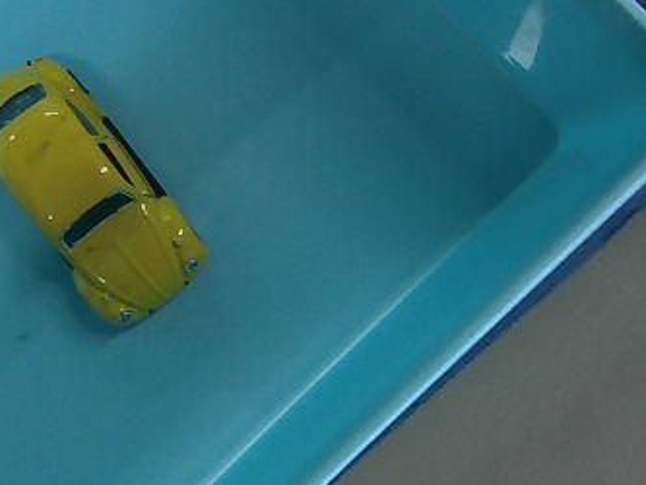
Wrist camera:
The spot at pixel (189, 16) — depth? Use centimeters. 35.5 cm.
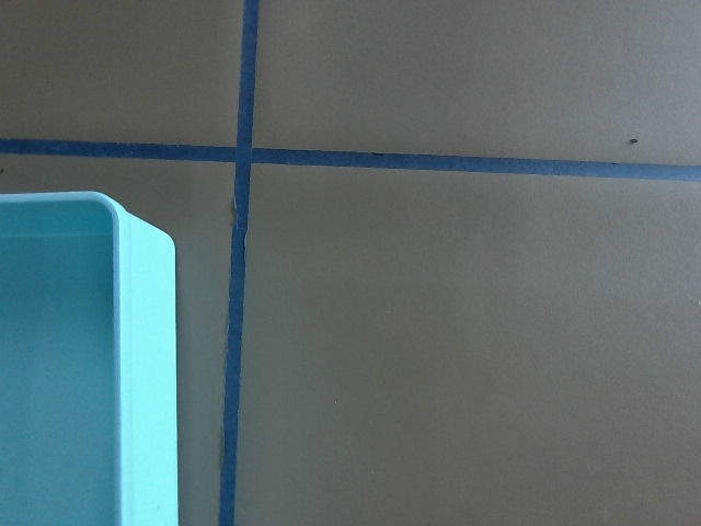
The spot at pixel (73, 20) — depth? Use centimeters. 34.3 cm.
